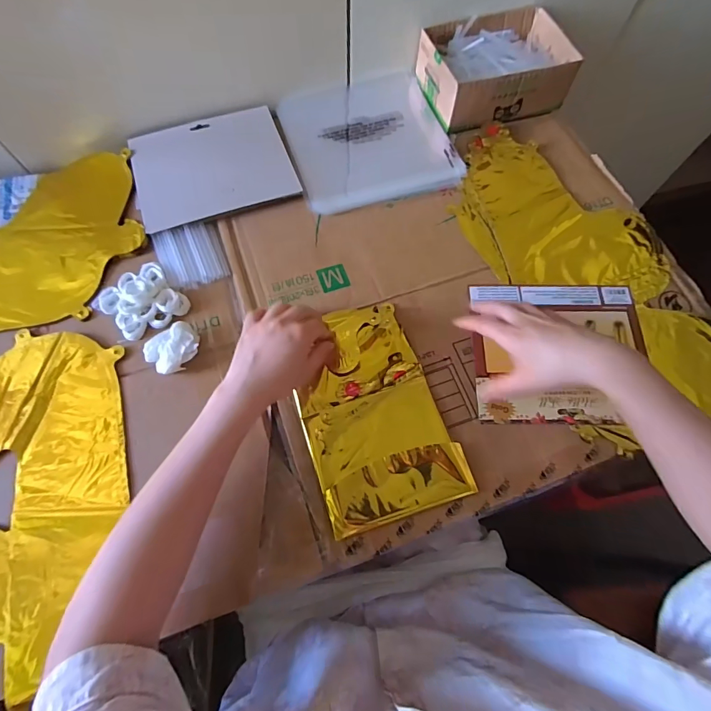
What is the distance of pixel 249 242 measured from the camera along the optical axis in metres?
0.51

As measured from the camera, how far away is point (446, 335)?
0.47 metres

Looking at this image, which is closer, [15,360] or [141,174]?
[15,360]

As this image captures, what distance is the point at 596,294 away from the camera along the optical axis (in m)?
0.48

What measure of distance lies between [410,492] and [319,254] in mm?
293

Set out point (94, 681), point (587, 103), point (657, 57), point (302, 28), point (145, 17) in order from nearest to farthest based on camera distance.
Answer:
point (94, 681) → point (145, 17) → point (302, 28) → point (587, 103) → point (657, 57)

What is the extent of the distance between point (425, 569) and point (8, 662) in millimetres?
420

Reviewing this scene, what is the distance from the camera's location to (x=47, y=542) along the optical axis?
1.259 feet

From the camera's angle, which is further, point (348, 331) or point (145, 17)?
point (145, 17)

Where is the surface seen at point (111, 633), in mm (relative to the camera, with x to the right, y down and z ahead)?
(-170, 194, 287)

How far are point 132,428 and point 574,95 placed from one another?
0.91 meters

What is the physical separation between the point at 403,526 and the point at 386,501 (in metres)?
0.03

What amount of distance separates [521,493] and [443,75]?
524 mm

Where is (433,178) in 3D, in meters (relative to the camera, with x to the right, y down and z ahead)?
(0.104, -0.235, 0.547)

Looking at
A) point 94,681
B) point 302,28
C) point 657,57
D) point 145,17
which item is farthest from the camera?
point 657,57

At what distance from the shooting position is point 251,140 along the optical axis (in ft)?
1.82

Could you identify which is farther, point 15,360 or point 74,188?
point 74,188

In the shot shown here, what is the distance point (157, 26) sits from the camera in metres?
0.52

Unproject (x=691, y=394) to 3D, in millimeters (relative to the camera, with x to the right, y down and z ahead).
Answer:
(369, 43, 453)

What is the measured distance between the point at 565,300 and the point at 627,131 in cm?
99.7

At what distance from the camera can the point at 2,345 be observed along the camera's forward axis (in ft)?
1.47

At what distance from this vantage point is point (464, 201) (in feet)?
1.76

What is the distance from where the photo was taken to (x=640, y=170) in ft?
3.91
